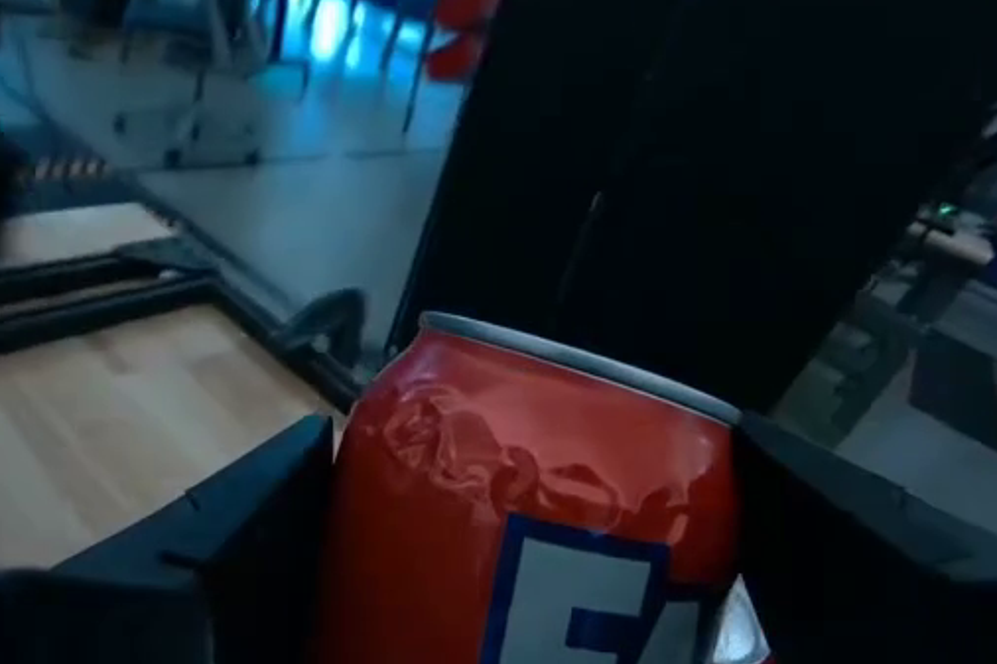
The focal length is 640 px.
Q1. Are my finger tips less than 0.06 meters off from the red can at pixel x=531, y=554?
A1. yes

